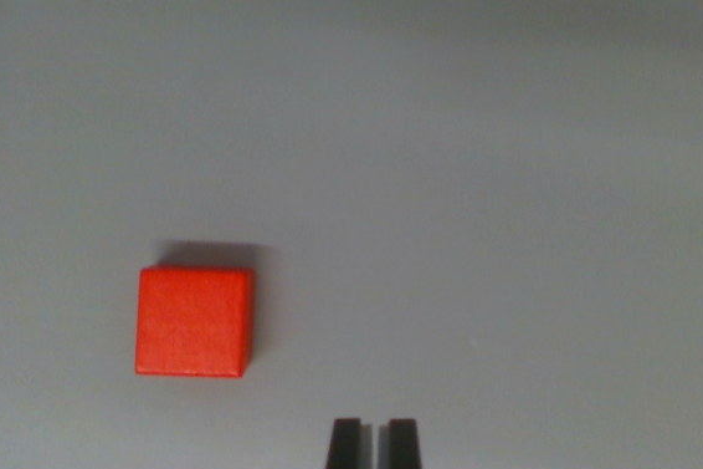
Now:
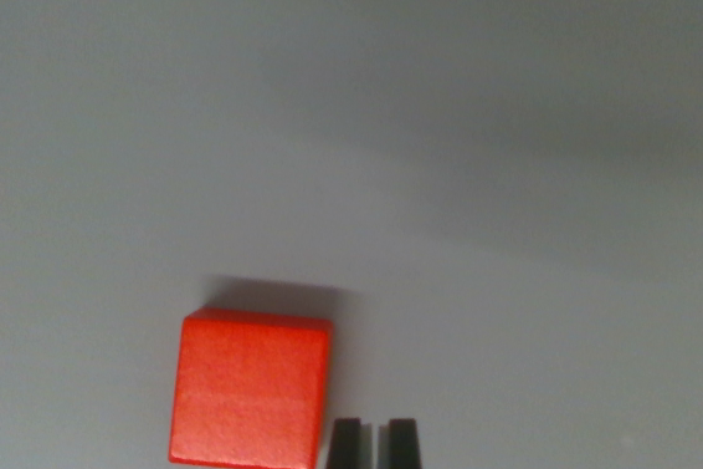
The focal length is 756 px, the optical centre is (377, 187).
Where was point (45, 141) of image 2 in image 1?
[31, 146]
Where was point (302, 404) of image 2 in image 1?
[230, 327]
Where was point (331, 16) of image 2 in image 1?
[240, 43]
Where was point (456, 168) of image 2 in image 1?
[339, 151]
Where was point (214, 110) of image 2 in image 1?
[156, 116]
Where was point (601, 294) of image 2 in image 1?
[450, 238]
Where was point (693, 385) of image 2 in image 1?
[519, 300]
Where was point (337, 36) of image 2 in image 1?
[245, 57]
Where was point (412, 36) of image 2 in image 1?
[302, 55]
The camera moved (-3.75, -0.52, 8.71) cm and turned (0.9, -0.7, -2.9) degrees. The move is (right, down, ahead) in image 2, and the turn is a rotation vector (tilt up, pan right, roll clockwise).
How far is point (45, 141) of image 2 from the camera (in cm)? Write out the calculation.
In image 1: (31, 146)
Lens distortion: small
Without the rotation = (31, 146) rotated by (-0.9, 0.7, 2.9) degrees = (45, 141)
Shift in x = 45 − 45 = 0 px, too small to triangulate
Estimated depth ≈ 24.9 cm
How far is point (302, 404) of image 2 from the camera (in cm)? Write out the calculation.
In image 1: (230, 327)
Lens distortion: small
Without the rotation = (230, 327) rotated by (-0.9, 0.7, 2.9) degrees = (232, 332)
Shift in y = 332 − 404 = -72 px
Pixels from centre = 332 − 187 = 145 px
Depth = (focal length × move down − pixels from centre × move ahead) / shift = (756 × (-0.52) − 145 × 8.71) / (-72) = (-393.12 − 1262.95) / (-72) = -1656.07 / (-72) = 23.0 cm
